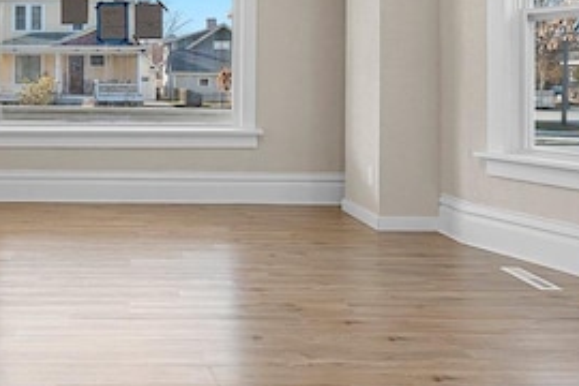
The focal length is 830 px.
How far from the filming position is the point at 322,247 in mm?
5004

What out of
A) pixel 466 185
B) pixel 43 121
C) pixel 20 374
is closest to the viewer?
pixel 20 374

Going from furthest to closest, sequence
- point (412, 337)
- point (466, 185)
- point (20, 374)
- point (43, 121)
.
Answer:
point (43, 121) > point (466, 185) > point (412, 337) > point (20, 374)

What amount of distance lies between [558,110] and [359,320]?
1926 millimetres

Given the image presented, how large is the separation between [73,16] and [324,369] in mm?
4304

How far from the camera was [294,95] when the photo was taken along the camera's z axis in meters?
6.40

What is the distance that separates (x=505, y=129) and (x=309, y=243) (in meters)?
1.27

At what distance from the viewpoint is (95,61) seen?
253 inches

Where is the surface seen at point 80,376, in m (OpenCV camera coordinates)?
(-0.68, 0.60, 2.74)

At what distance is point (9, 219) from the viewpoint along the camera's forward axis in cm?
542

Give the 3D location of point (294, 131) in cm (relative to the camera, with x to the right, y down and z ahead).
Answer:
(3, -47, 644)

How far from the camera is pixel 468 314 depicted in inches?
148

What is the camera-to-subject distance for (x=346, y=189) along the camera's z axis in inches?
252

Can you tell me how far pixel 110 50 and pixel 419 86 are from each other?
2.46 m

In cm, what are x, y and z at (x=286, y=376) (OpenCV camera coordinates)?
(-2, 59, 287)

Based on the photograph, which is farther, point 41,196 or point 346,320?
point 41,196

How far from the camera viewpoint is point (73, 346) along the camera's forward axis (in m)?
3.02

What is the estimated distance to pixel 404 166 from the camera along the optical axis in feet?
18.2

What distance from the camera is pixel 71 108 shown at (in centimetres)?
638

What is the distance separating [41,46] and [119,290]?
3173mm

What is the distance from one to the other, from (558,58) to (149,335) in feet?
9.20

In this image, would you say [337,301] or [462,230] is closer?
[337,301]

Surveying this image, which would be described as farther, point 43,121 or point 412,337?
point 43,121
